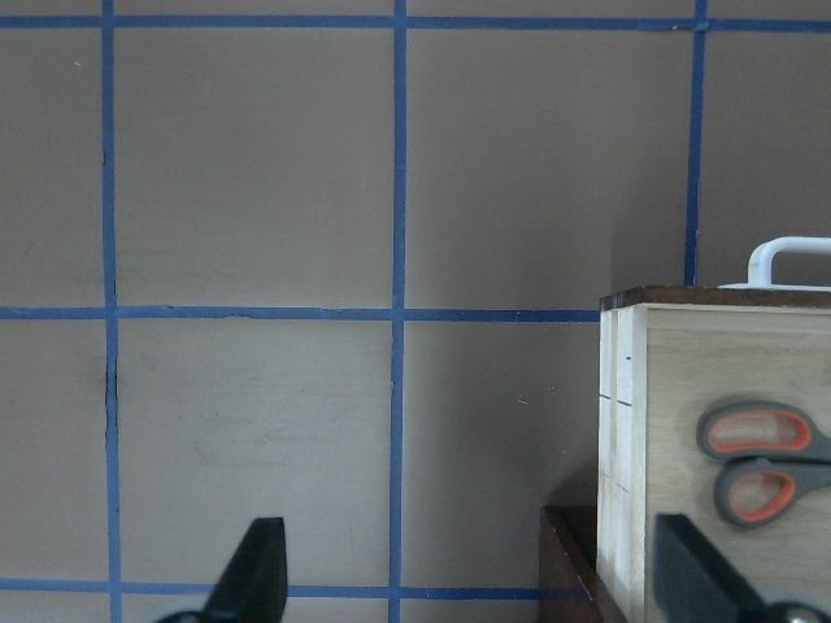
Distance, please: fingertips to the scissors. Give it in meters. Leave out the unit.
0.304
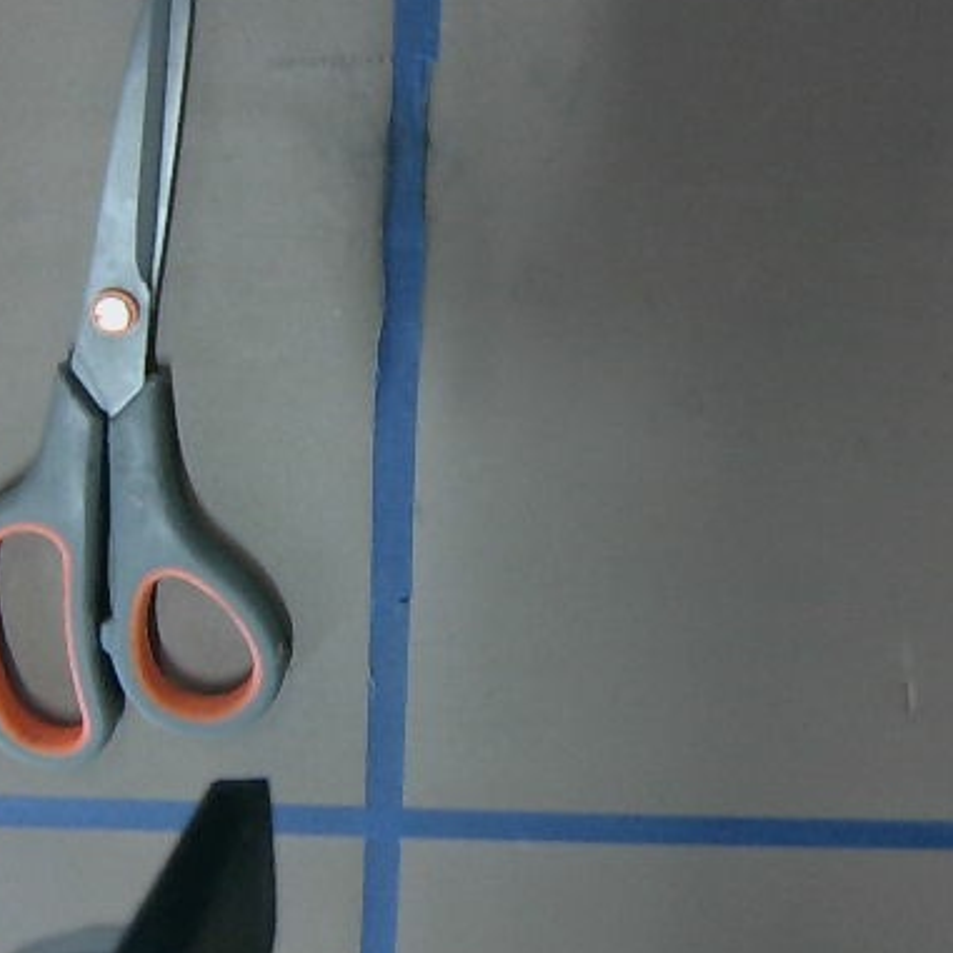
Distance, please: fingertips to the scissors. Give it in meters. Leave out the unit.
0.166
